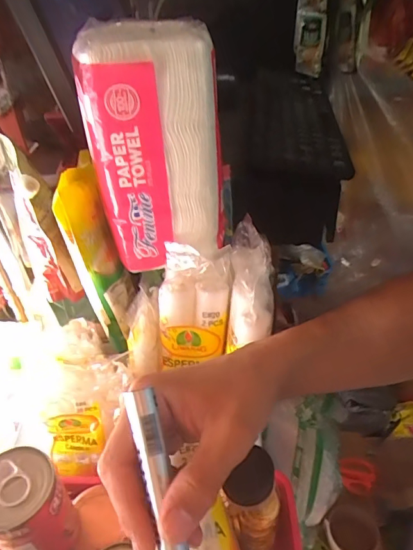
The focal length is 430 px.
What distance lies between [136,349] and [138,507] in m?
0.189

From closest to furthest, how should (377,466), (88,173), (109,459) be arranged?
(109,459) < (88,173) < (377,466)

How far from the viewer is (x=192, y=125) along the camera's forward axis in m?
0.338

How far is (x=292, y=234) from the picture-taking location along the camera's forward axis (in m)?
0.554

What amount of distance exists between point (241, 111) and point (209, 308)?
58.1 centimetres

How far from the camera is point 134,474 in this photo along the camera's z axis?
0.220 meters

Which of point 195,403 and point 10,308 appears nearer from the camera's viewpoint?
point 195,403

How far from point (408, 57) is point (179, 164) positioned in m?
0.760

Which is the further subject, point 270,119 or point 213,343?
point 270,119

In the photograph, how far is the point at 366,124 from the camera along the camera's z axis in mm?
876

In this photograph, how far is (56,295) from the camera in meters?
0.458

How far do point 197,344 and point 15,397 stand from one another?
1.124 m

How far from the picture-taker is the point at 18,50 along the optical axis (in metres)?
0.591

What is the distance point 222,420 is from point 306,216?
0.362 m

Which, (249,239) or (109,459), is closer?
(109,459)

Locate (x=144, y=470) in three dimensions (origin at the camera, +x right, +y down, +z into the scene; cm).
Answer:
(-3.2, 10.0, 21.8)

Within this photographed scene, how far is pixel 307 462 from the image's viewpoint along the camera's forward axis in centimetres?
42.9

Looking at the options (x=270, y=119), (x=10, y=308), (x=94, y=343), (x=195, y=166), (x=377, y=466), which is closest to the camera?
(x=195, y=166)

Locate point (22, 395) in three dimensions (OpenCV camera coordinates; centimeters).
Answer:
(-56.8, 37.2, 131.0)

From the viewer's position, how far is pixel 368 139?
35.43 inches

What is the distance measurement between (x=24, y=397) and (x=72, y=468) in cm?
102.6

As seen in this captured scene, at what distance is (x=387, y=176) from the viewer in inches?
38.04

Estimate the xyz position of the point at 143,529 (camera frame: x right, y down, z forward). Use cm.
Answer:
(-3.1, 12.7, 21.2)
